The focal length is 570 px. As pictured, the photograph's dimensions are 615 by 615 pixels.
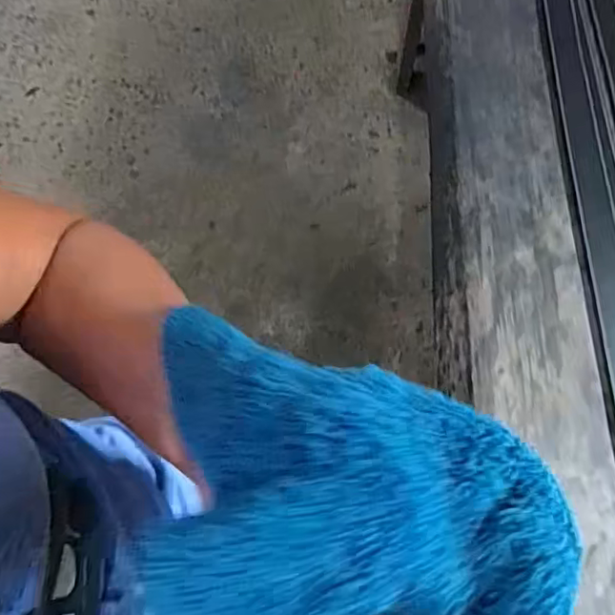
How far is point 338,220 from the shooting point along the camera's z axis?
53.61 inches

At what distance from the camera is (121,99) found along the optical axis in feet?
4.986

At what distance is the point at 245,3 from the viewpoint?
163.1 centimetres

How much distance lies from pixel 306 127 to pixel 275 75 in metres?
0.208

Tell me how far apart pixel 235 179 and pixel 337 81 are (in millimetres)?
418

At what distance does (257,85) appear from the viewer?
1.526 metres

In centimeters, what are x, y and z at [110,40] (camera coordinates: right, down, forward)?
(-53.6, -74.5, 156.9)

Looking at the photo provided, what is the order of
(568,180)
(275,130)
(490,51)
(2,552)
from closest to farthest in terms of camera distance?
(2,552), (568,180), (490,51), (275,130)

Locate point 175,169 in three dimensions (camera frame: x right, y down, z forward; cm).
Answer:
(-32.4, -35.7, 144.6)

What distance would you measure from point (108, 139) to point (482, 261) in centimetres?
126.3

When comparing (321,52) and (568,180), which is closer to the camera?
(568,180)

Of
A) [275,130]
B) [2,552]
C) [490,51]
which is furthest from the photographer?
[275,130]

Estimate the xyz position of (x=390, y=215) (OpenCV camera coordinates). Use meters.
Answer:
(0.206, -0.230, 1.341)

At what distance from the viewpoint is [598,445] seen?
39.9 centimetres

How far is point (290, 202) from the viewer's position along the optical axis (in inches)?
54.98

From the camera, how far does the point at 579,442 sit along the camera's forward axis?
40.1 centimetres

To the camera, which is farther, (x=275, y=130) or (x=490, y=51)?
(x=275, y=130)

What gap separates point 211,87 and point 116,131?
275 mm

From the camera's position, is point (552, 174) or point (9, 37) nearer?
point (552, 174)

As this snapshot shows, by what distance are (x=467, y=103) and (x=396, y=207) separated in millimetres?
826

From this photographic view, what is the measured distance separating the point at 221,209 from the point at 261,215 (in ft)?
0.344

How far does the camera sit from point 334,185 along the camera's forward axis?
138.2cm

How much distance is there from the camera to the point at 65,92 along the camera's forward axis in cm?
151.8
